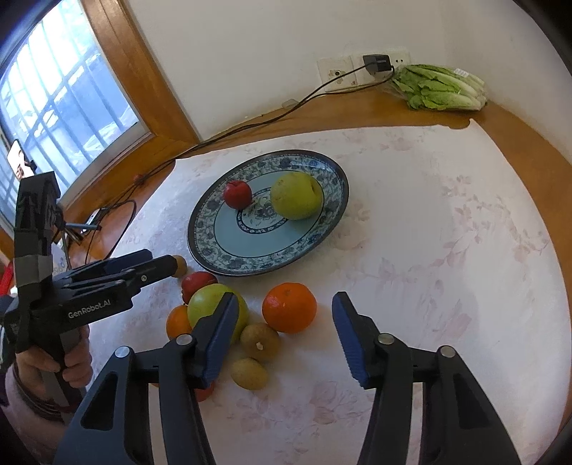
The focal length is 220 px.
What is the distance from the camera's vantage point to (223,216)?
9.69 inches

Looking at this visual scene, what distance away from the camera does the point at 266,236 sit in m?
0.207

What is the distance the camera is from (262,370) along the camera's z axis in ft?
0.411

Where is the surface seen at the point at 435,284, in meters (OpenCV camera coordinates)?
(0.111, 0.033, 0.132)

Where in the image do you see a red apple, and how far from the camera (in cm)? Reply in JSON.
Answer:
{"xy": [237, 194], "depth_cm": 22.6}

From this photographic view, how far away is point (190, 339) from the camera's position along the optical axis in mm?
73

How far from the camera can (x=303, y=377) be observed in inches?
4.99

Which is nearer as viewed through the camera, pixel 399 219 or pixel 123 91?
pixel 399 219

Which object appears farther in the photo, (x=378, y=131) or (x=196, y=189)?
(x=196, y=189)

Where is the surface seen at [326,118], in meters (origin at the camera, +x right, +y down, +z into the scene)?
(0.076, -0.225, 0.357)

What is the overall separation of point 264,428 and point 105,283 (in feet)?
0.498

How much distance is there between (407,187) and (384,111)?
0.230m

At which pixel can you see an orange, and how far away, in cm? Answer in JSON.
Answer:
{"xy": [289, 307], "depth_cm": 13.3}

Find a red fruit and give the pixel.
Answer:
[198, 282]

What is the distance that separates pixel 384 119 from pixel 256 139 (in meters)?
0.236

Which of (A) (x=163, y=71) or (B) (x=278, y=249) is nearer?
(B) (x=278, y=249)

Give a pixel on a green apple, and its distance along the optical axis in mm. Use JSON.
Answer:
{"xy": [203, 304], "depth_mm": 136}

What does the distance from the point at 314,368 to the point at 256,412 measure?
0.174ft

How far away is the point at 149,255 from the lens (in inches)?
8.48

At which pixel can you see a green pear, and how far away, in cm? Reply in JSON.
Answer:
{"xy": [296, 195], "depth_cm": 18.0}

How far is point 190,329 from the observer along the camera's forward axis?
5.80 inches

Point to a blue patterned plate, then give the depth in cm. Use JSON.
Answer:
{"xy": [214, 258], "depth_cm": 20.4}

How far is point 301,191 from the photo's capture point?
0.593 feet
